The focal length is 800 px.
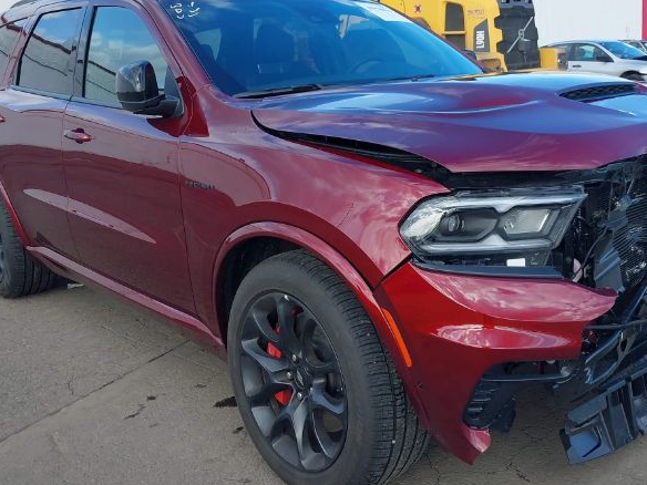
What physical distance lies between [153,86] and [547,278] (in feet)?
5.71

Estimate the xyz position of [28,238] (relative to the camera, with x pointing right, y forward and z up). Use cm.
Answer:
(-173, 479, 3)

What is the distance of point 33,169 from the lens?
14.4 feet

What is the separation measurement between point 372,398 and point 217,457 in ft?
3.16

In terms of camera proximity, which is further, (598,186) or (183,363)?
(183,363)

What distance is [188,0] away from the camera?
3.62m

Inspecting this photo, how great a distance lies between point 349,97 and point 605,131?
3.13 ft

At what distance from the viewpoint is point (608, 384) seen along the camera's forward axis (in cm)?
253

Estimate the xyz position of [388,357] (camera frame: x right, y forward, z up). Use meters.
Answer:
(0.20, 2.52, -0.36)

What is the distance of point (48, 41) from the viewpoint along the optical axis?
445 centimetres

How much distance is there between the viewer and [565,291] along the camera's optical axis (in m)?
2.28

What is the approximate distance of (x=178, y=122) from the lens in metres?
3.22

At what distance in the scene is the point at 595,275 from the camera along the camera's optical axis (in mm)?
2481

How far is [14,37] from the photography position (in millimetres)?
4893

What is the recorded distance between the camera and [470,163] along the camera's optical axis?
232cm

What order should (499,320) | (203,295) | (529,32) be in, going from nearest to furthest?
(499,320), (203,295), (529,32)

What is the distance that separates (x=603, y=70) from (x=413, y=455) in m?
16.9

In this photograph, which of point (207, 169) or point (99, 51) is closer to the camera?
point (207, 169)

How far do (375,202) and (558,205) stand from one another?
1.82ft

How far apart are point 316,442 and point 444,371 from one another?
0.71 metres

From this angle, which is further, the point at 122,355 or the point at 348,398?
the point at 122,355

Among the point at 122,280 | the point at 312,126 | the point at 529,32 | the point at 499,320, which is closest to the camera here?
the point at 499,320

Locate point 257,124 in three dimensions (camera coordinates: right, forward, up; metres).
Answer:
(-0.24, 2.90, 0.43)
